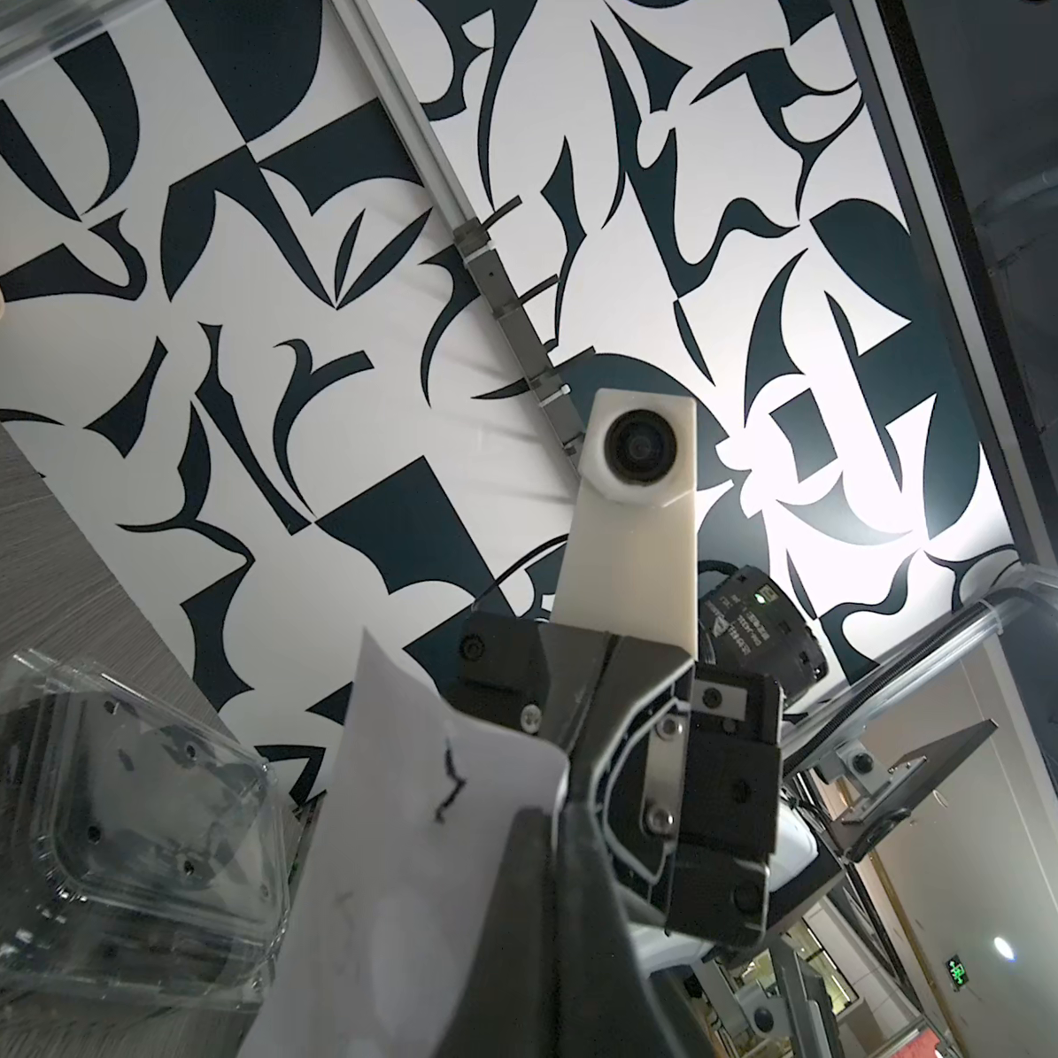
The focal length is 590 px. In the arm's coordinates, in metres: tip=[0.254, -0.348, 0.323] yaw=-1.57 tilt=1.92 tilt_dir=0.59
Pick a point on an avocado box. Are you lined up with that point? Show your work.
Avocado box: at (108, 843)
Going straight down, the gripper lands at: (354, 988)
Error right in the picture ≈ -0.068 m
Error up in the picture ≈ 0.215 m
Picture right, in the arm's axes = (cos(yaw), sin(yaw)) = (cos(-1.57), sin(-1.57)) = (0.001, -1.000)
Picture up, in the arm's axes = (-sin(yaw), cos(yaw)) = (1.000, 0.001)
Move = error right × picture right + error up × picture up = -0.068 × (0.001, -1.000) + 0.215 × (1.000, 0.001) = (0.215, 0.068) m
Target = tip + move = (0.254, -0.348) + (0.215, 0.068) = (0.469, -0.280) m
Length of the move = √(0.215² + 0.068²) = 0.225 m
Lined up (within 0.02 m)? 0.225 ≥ 0.02, so no
